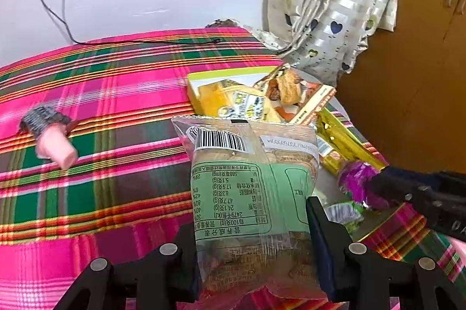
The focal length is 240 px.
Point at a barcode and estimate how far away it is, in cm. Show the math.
Location: (203, 138)
Edges: (189, 137), (244, 141)
Span in the image = √((244 − 189)² + (141 − 137)²) = 55 px
Real span ≈ 2.6 cm
Distance = focal length × real span / span in the image = 240 × 2.6 / 55 = 11.3 cm
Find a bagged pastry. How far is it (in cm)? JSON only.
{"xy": [253, 177], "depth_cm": 10.4}
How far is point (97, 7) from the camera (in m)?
0.503
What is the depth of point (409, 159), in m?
0.865
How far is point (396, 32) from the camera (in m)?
0.775
